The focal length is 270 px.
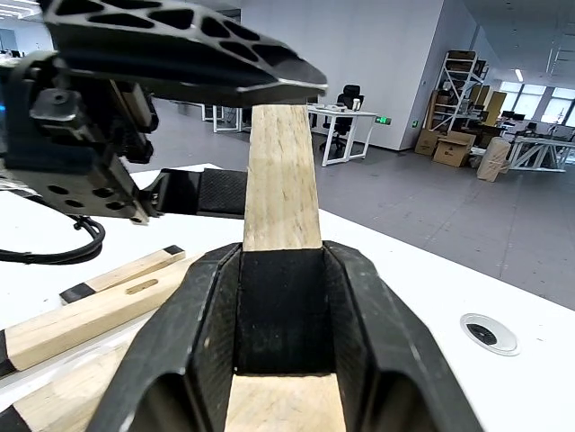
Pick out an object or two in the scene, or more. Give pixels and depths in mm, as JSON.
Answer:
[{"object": "leg", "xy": [281, 171], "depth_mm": 114}]

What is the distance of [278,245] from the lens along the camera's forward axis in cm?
9.6

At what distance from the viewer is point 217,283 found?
0.225 feet

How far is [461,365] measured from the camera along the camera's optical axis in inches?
10.34

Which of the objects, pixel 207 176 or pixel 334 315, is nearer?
pixel 334 315

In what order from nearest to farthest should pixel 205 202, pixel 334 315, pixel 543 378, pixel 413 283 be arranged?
1. pixel 334 315
2. pixel 205 202
3. pixel 543 378
4. pixel 413 283

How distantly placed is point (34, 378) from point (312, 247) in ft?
0.834

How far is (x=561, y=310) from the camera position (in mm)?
346

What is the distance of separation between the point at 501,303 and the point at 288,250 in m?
0.385

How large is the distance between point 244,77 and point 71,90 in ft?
0.212

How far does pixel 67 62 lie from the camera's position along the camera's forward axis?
0.277ft

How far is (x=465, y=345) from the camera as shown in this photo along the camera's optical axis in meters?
0.286

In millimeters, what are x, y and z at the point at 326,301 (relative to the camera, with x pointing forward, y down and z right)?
(85, 21, 13)

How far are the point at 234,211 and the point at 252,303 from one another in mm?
78

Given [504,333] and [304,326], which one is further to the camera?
[504,333]

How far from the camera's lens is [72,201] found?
11.2 cm

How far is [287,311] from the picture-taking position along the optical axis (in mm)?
84

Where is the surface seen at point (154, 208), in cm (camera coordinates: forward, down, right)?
(14.2, -1.3, -6.8)
